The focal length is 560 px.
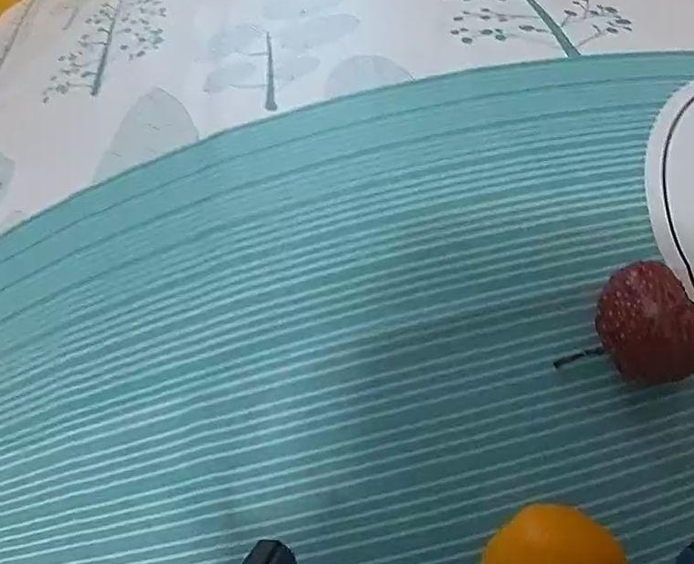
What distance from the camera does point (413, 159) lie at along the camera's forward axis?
0.647 ft

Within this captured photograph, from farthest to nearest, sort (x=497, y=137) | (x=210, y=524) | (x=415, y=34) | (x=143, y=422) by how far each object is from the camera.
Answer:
(x=415, y=34), (x=497, y=137), (x=143, y=422), (x=210, y=524)

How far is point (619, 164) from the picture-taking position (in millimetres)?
180

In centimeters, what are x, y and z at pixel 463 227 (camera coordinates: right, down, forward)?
(3.7, -1.8, 17.8)

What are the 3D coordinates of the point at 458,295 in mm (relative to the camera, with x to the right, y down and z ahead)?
(33, 4, 166)

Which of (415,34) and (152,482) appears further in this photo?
(415,34)

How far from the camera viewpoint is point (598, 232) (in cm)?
16.7

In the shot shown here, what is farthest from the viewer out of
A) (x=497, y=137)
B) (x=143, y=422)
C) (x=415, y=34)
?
(x=415, y=34)

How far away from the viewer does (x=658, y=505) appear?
12.2 cm

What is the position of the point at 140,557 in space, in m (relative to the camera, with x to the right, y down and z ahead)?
(-0.067, 0.078, 0.148)

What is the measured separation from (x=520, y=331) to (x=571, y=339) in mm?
15

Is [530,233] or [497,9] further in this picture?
[497,9]

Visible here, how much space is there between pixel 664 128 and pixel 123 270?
212mm

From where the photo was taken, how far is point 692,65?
0.666 feet

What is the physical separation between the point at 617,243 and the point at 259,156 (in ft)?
0.443

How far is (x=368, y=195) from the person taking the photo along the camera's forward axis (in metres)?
0.193

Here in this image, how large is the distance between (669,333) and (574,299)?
0.135 ft

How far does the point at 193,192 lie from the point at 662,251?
0.562 feet

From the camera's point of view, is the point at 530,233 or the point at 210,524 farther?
the point at 530,233

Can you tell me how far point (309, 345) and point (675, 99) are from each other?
0.173 m

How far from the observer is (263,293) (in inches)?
7.16

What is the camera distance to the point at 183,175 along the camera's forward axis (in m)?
0.220

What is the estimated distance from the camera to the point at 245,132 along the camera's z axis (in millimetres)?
225
